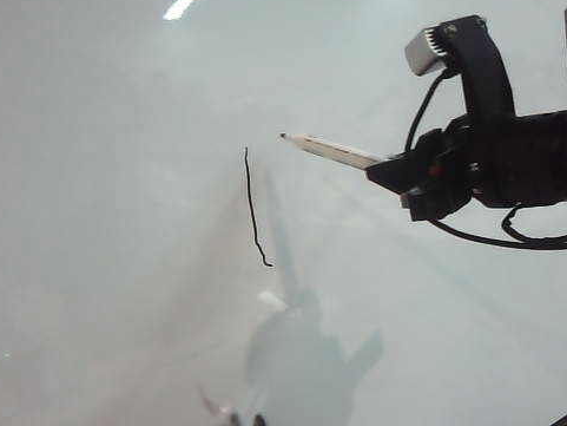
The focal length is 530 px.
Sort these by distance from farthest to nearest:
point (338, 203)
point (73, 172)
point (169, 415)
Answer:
1. point (338, 203)
2. point (169, 415)
3. point (73, 172)

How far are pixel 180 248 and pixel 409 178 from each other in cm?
22.4

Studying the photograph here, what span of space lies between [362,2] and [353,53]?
0.053 m

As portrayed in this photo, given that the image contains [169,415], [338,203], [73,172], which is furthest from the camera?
[338,203]

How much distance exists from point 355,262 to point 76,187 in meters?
0.289

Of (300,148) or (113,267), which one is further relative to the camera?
(300,148)

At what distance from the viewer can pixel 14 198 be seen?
43.3 centimetres

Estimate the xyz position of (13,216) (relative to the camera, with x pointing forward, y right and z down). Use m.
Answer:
(0.433, -0.215, 0.003)

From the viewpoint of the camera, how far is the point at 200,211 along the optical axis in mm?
498

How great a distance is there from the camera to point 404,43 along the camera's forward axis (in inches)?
23.04

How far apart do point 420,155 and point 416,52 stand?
6.7 centimetres

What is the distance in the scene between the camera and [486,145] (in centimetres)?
33.8

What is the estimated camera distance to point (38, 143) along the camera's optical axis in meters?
0.437

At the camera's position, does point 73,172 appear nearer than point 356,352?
Yes

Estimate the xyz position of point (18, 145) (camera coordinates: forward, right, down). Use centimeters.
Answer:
(43.1, -21.0, -5.3)

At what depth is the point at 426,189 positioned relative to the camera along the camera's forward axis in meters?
0.325

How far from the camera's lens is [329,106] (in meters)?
0.549

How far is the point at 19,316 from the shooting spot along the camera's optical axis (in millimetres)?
439

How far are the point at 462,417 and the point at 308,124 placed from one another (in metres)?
0.410

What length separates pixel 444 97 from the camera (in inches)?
24.23

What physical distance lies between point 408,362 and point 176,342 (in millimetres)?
276

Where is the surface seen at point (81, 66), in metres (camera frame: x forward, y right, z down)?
(0.446, -0.165, -0.120)
